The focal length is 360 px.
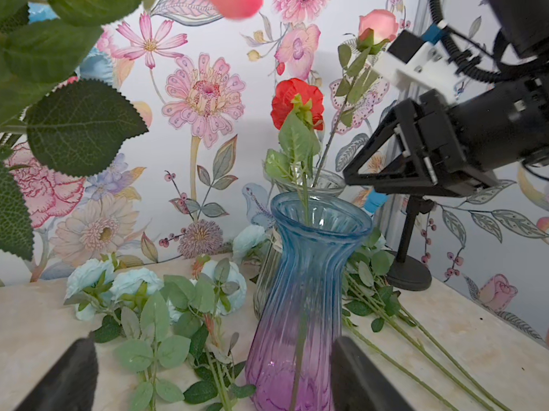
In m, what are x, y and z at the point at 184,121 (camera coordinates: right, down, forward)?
(-0.153, -0.133, 0.579)

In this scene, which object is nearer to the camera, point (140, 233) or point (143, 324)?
point (143, 324)

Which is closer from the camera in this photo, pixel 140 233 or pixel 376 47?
pixel 376 47

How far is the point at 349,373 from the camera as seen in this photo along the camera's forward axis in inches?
3.66

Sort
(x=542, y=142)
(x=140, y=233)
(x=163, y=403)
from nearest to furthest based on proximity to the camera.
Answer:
(x=542, y=142) → (x=163, y=403) → (x=140, y=233)

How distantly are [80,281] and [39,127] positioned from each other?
0.389 meters

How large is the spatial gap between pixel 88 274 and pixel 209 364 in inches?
7.82

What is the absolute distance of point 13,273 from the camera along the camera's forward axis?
0.512m

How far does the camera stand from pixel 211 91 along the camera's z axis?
0.588 metres

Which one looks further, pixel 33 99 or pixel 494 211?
pixel 494 211

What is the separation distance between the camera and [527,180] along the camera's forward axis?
2.325 ft

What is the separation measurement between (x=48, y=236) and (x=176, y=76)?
31.0 centimetres

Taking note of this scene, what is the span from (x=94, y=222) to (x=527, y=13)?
0.568 metres

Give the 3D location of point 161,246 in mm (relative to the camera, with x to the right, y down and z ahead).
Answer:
(-207, 69, 640)

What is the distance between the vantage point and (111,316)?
48.9 centimetres

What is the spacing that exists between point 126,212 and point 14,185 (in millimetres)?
463

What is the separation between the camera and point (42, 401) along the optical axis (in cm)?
7.0

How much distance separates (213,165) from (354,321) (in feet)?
1.070

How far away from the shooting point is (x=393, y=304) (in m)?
0.611

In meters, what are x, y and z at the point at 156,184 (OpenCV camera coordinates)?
(-0.202, -0.034, 0.593)

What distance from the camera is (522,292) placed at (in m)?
0.741

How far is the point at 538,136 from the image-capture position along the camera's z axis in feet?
0.922

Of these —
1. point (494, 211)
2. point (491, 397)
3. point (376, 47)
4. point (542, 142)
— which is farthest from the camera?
point (494, 211)
